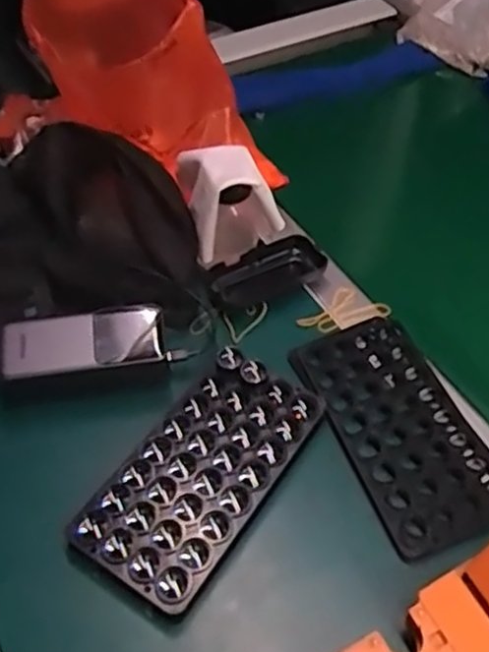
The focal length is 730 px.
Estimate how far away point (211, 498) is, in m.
0.53
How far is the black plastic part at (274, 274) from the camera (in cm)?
70.5
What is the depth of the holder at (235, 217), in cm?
69.4
